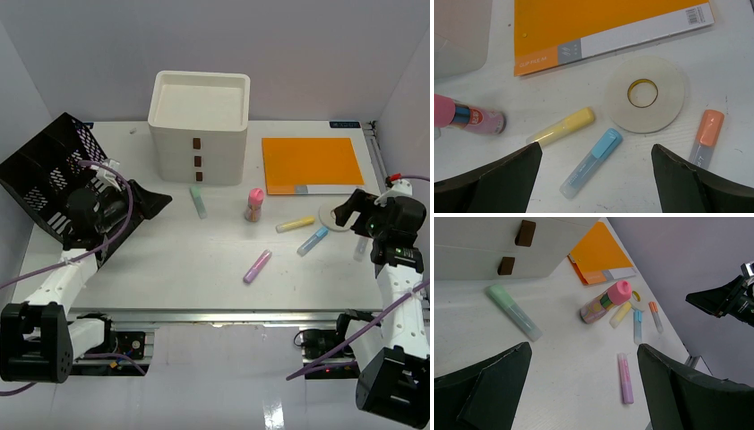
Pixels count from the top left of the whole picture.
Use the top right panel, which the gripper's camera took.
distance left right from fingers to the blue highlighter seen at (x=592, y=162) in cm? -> left: 1.2 cm
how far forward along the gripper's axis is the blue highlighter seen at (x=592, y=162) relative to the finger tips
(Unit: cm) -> approximately 6.2 cm
